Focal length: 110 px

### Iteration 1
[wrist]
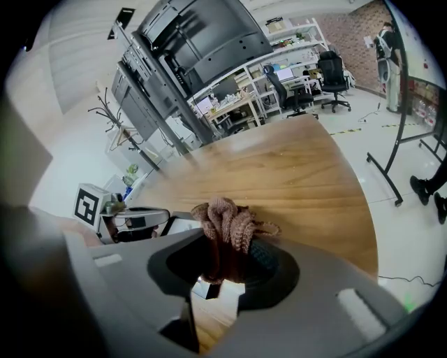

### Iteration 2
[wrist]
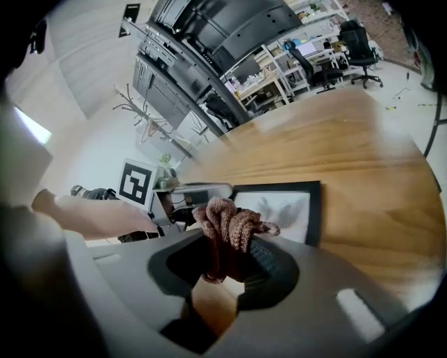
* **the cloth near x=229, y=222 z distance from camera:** 94 millimeters
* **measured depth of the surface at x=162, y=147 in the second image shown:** 1094 millimeters
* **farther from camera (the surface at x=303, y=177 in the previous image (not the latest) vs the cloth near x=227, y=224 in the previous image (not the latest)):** the surface at x=303, y=177 in the previous image (not the latest)
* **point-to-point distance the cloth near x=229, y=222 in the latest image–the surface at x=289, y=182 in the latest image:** 121 millimeters
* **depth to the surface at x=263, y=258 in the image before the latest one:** 63 millimeters
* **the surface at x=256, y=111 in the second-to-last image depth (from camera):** 2434 millimeters
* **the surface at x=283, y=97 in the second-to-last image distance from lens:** 1373 millimeters
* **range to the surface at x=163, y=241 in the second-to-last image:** 62 millimeters
